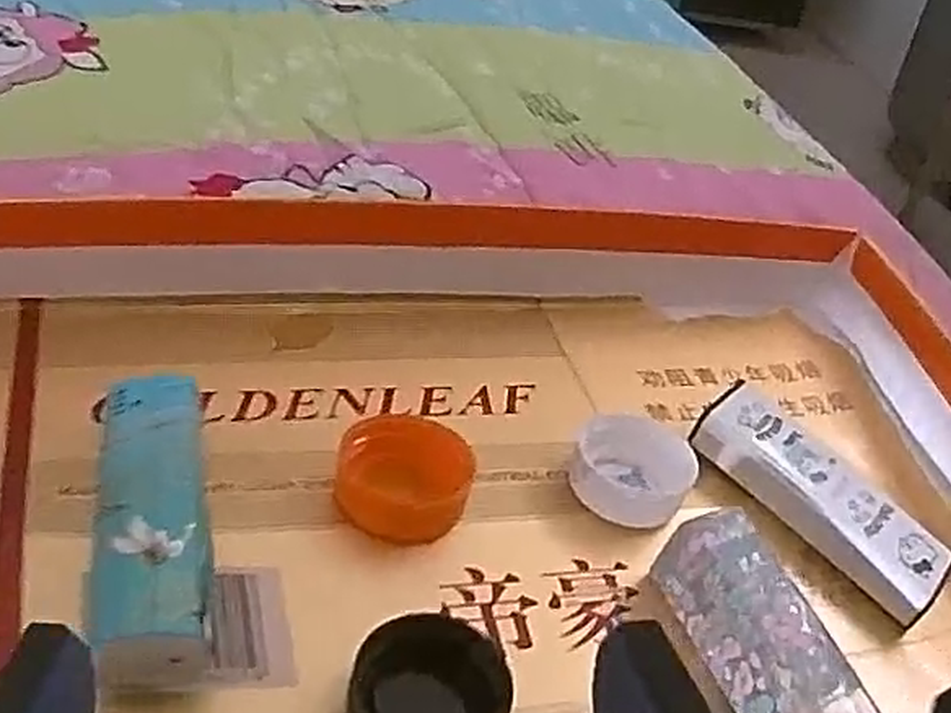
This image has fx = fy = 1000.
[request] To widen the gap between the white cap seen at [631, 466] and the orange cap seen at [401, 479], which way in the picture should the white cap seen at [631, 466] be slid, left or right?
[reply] right
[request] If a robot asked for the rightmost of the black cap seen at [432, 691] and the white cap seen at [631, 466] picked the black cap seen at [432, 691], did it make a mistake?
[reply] yes
